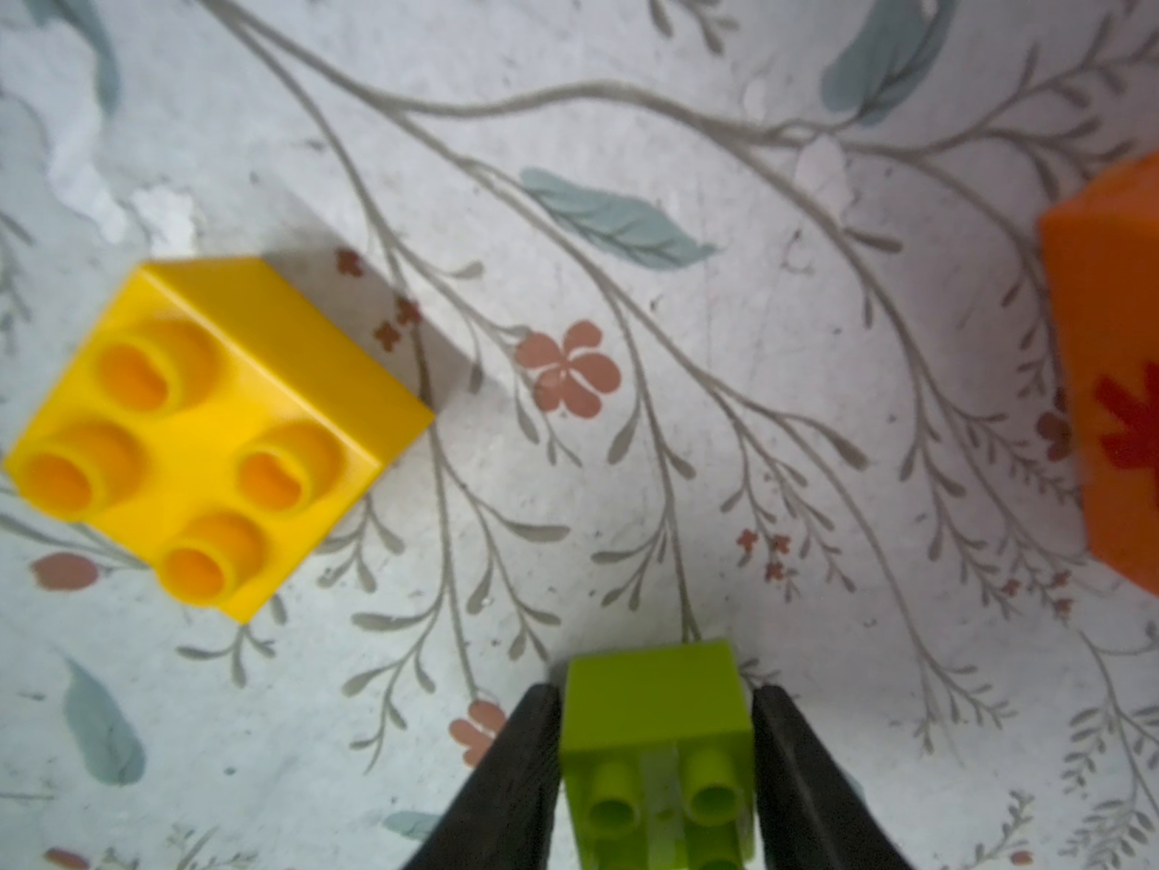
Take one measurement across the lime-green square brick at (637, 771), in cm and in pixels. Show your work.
Real size ~ 3.1 cm
Edges: (563, 779), (753, 760)
Size in pixels = sqrt((753 - 563)**2 + (779 - 760)**2) = 191 px
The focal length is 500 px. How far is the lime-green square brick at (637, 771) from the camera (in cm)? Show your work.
Depth = focal length * real size / size in pixels = 500 * 3.1 / 191 = 8.1 cm
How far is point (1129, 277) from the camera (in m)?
0.066
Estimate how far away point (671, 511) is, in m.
0.089
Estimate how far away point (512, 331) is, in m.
0.077
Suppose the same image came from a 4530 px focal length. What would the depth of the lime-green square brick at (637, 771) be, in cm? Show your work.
Depth = focal length * real size / size in pixels = 4530 * 3.1 / 191 = 73.5 cm
